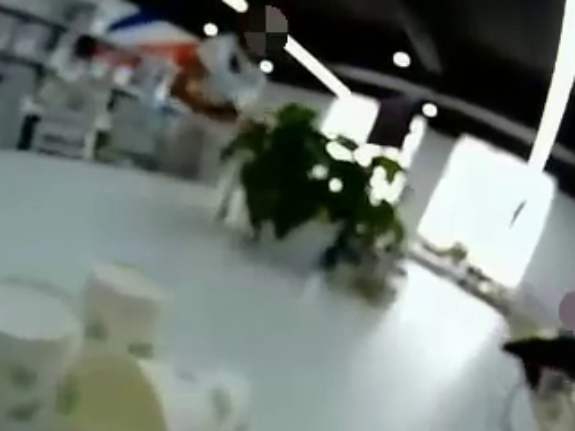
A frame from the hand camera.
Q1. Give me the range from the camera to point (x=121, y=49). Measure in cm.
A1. 449 centimetres.

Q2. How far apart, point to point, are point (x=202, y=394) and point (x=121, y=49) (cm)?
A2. 537 centimetres.

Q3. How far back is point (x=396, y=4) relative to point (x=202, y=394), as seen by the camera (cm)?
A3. 302 centimetres.

